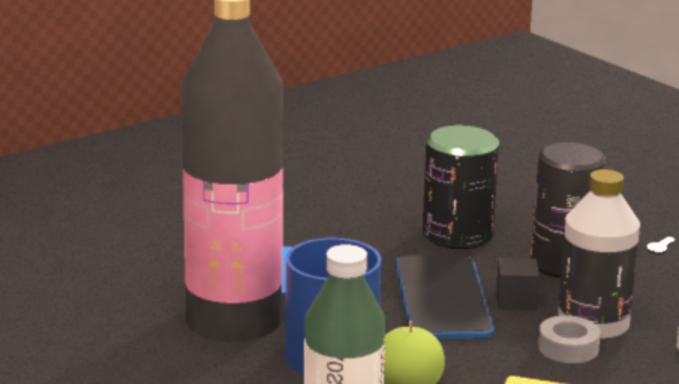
Question: Give me the depth of the spot at [604, 173]. Report lengths in feet.
Answer: Roughly 4.9ft from the viewpoint.

Question: Distance of the phone near [444, 296] relative to the spot at [299, 282], in feet?
Answer: About 0.7ft, straight-line.

Question: Estimate the distance from the camera to the phone near [444, 296]. Report lengths in feet.
Answer: The depth is 5.2ft.

